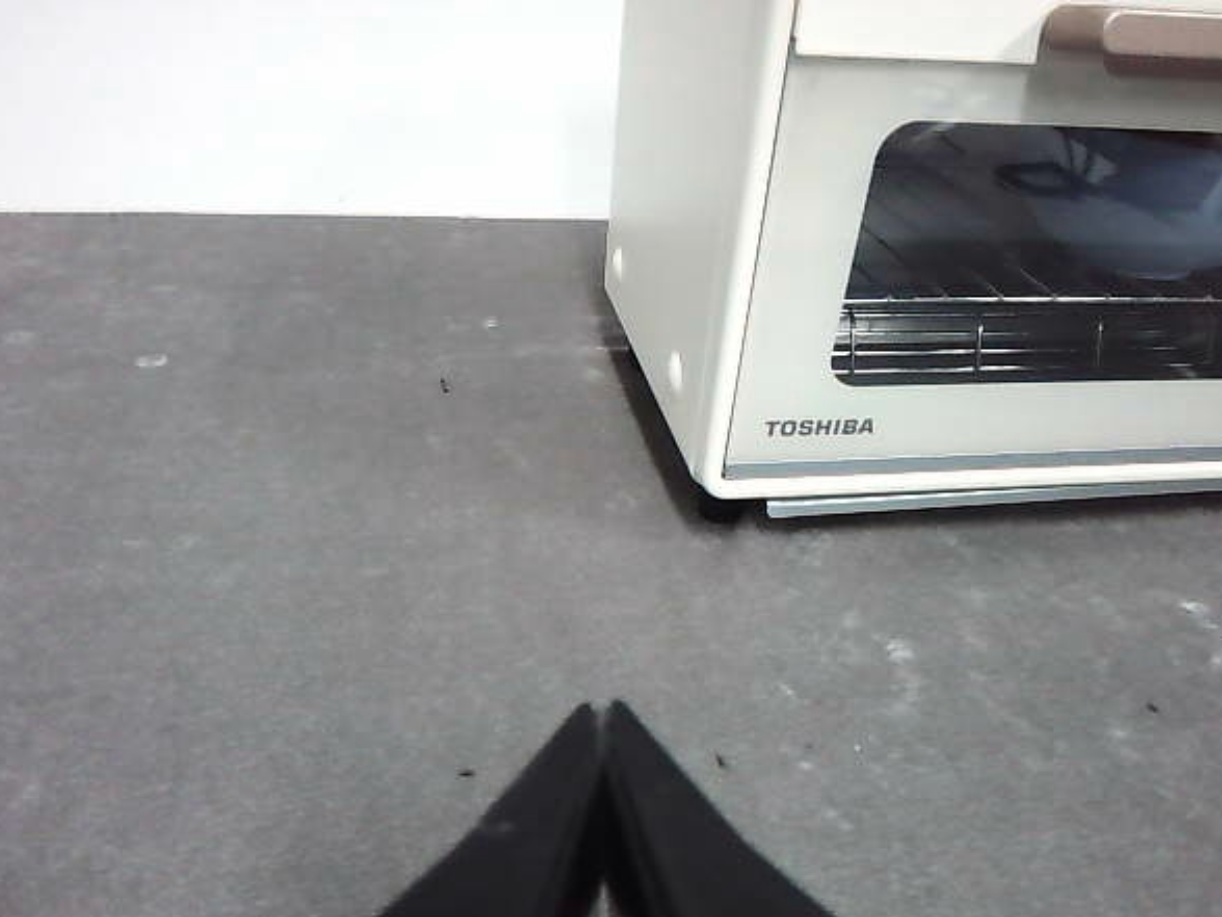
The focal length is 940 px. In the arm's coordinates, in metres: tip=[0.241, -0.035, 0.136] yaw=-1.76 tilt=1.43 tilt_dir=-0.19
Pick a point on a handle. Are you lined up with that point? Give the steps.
Handle: pixel (1158, 42)
Where the gripper would land if it went straight down: below the picture
Gap right in the picture ≈ 0.146 m
Gap up in the picture ≈ 0.189 m
Picture right, in the arm's axes = (cos(yaw), sin(yaw)) = (cos(-1.76), sin(-1.76)) = (-0.188, -0.982)
Picture up, in the arm's axes = (-sin(yaw), cos(yaw)) = (0.982, -0.188)
Move = gap right × picture right + gap up × picture up = 0.146 × (-0.188, -0.982) + 0.189 × (0.982, -0.188) = (0.158, -0.179) m
Target = tip + move = (0.241, -0.035) + (0.158, -0.179) = (0.399, -0.214) m
Length of the move = √(0.158² + (-0.179)²) = 0.239 m
Lined up (within 0.02 m)? 0.239 ≥ 0.02, so no
